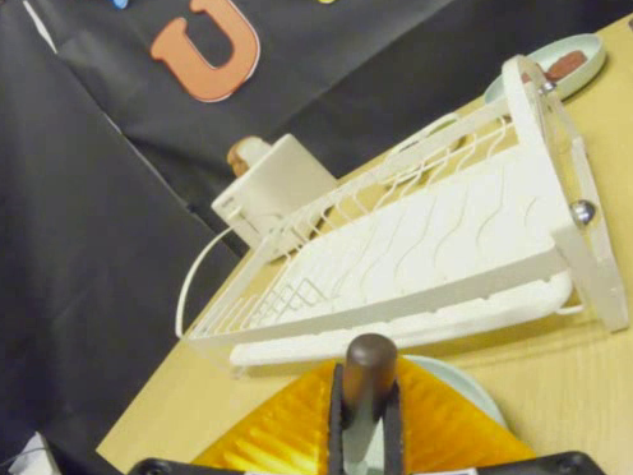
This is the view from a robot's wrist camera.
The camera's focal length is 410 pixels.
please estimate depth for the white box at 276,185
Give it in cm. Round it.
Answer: 67 cm or so.
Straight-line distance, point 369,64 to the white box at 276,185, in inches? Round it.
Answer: My estimate is 14 in.
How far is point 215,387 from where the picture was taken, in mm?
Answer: 535 mm, roughly.
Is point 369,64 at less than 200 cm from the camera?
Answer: yes
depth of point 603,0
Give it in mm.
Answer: That's 493 mm.
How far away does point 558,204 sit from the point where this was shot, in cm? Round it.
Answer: The camera is 14 cm from point 558,204.
